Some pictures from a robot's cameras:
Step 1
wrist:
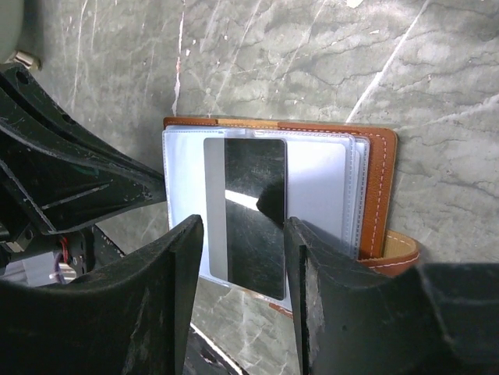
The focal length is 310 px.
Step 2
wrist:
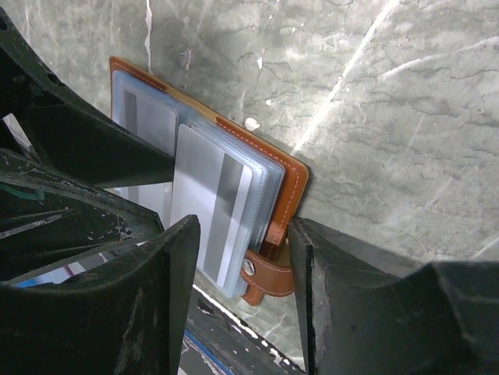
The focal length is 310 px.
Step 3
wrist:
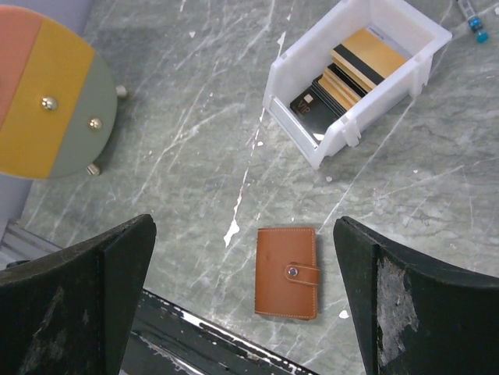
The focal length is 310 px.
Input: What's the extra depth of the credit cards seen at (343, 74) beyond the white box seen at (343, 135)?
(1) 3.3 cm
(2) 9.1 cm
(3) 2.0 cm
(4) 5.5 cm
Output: (4) 5.5 cm
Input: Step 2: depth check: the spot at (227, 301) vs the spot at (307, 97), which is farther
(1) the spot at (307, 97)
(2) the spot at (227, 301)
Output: (2) the spot at (227, 301)
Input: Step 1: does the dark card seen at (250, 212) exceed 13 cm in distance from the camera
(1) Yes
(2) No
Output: (1) Yes
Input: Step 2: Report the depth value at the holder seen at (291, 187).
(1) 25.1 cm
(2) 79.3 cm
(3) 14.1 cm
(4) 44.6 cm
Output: (3) 14.1 cm
